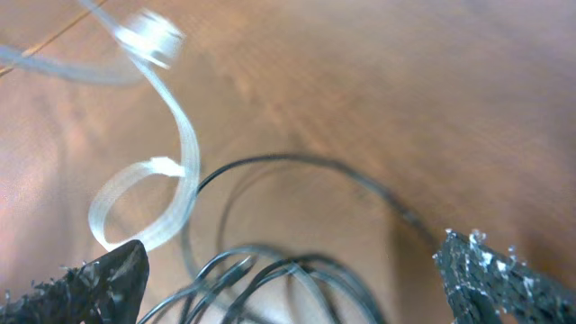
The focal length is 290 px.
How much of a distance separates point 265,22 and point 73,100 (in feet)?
1.076

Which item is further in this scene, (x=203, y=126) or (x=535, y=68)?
(x=203, y=126)

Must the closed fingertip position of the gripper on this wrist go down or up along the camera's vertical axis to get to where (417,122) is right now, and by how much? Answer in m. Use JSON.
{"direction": "up", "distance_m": 0.068}

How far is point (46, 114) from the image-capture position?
46.2cm

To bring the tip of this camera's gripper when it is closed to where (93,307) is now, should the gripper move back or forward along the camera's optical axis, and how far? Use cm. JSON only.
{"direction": "back", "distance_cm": 2.4}

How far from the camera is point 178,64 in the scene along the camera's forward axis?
0.414 m

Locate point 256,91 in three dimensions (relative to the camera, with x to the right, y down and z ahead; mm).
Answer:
(-33, -80, 339)

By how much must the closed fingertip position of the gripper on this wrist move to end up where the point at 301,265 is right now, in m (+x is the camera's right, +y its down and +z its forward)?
(0.013, 0.047, 0.135)

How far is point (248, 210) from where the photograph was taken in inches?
10.54

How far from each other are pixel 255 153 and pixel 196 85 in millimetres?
150

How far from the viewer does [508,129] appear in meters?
0.231

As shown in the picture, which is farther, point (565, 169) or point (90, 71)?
point (90, 71)

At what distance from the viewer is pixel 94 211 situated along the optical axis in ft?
1.074

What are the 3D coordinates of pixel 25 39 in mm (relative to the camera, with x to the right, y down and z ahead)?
(-545, -255, 608)

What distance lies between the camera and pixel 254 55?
371mm

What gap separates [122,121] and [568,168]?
1.521ft

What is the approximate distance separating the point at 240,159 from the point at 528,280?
0.840ft

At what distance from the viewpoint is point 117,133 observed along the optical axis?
0.382 metres

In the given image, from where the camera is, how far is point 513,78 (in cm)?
25.0

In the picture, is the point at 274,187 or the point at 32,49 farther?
the point at 32,49

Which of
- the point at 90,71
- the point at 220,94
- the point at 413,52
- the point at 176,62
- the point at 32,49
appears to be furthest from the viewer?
the point at 32,49

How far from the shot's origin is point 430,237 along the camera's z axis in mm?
211

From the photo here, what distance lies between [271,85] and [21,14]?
0.639m

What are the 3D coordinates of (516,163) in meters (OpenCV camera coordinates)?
(0.173, 0.002, 0.217)

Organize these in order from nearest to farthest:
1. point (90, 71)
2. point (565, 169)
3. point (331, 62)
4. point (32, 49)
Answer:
point (565, 169) < point (331, 62) < point (90, 71) < point (32, 49)

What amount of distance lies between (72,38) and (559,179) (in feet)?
2.493

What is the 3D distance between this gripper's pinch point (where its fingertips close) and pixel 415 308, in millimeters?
146
